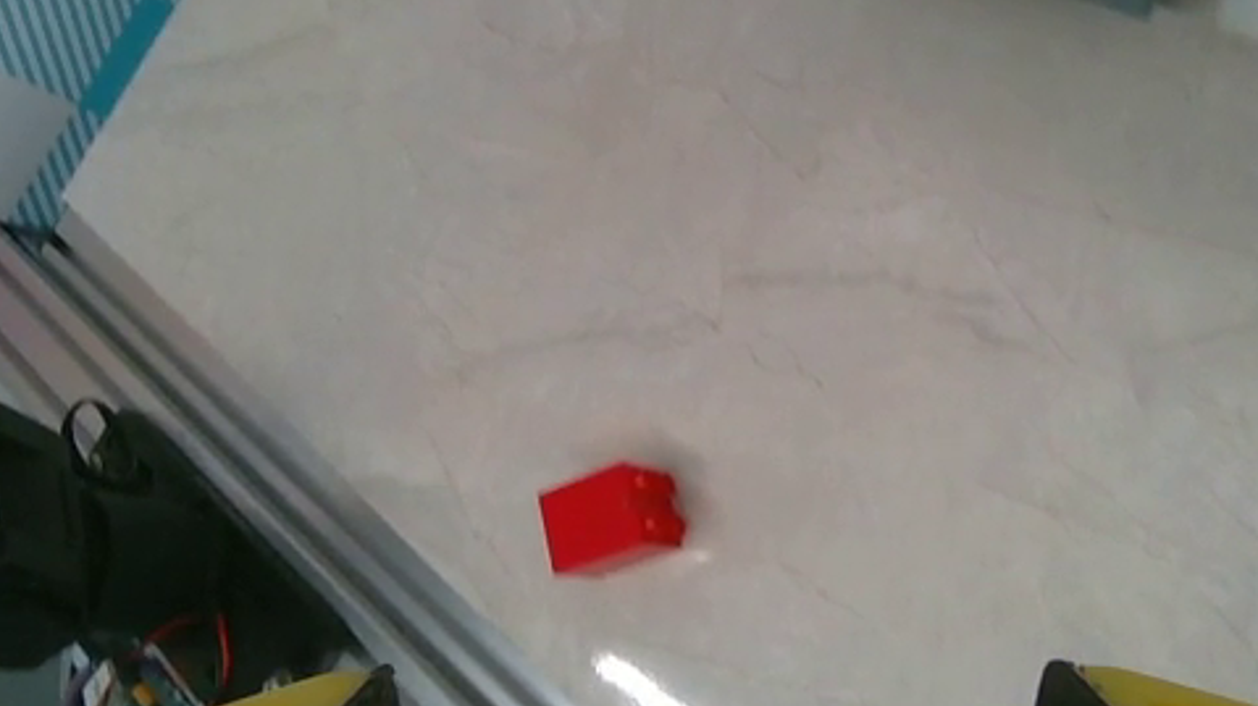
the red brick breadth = 3.4cm.
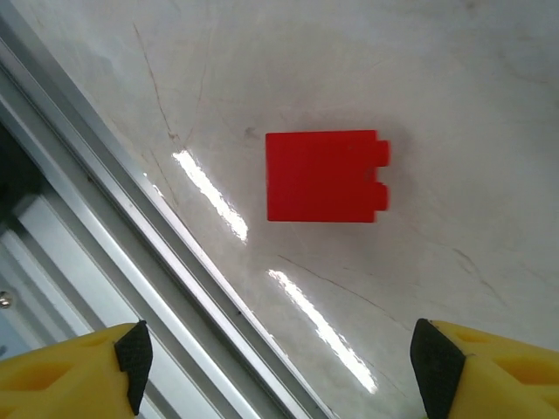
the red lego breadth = 3.8cm.
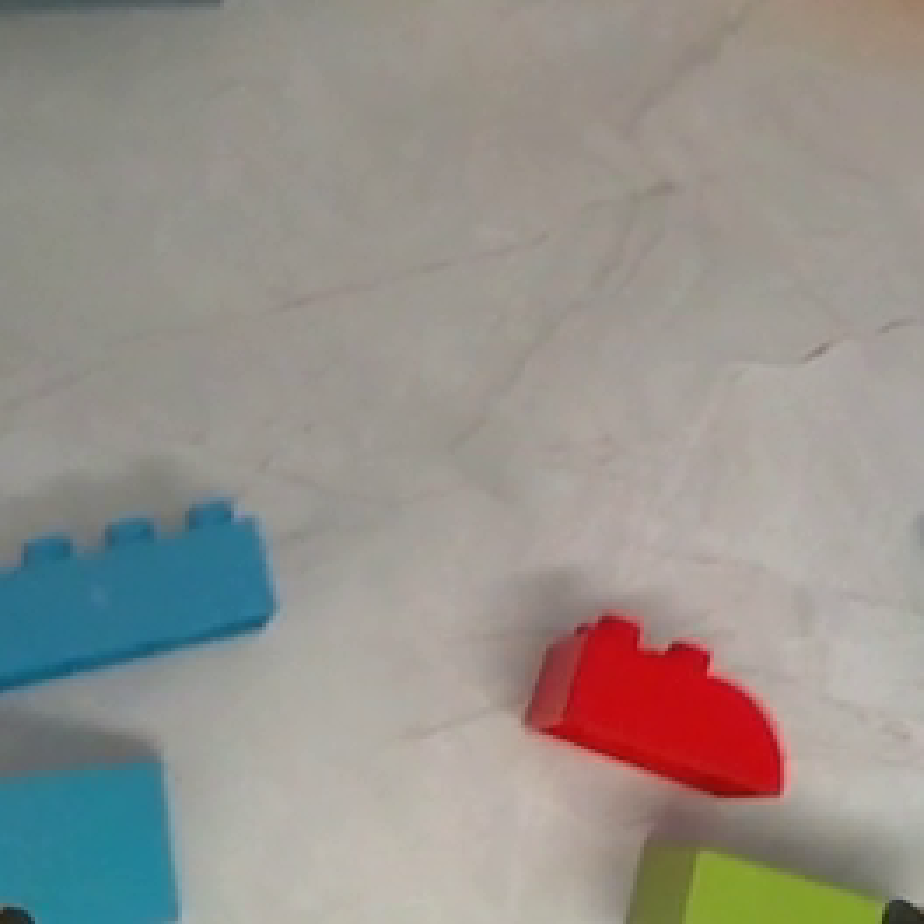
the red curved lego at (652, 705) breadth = 2.7cm.
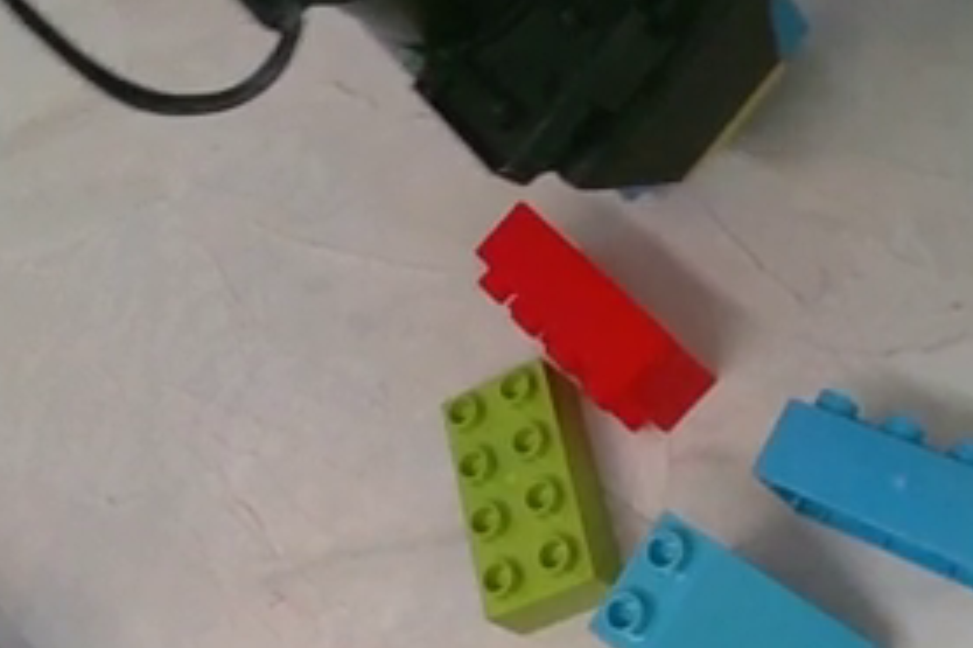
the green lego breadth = 3.5cm.
